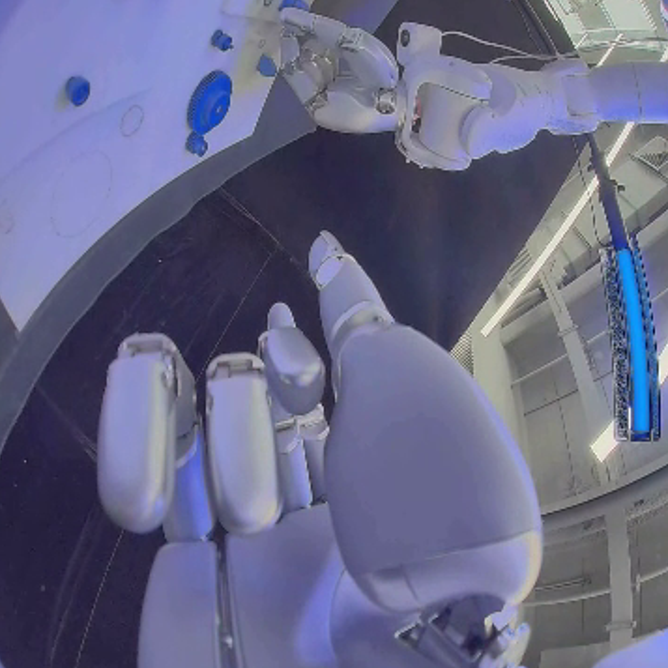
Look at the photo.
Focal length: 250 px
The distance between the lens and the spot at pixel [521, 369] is 2.48 m.
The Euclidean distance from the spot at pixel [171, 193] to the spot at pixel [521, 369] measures 3.32 m.
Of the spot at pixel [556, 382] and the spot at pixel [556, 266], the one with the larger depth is the spot at pixel [556, 266].
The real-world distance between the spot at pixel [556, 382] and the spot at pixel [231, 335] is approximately 3.19 m.
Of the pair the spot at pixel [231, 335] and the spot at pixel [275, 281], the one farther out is the spot at pixel [275, 281].
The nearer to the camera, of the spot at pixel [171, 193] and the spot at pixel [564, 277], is the spot at pixel [171, 193].
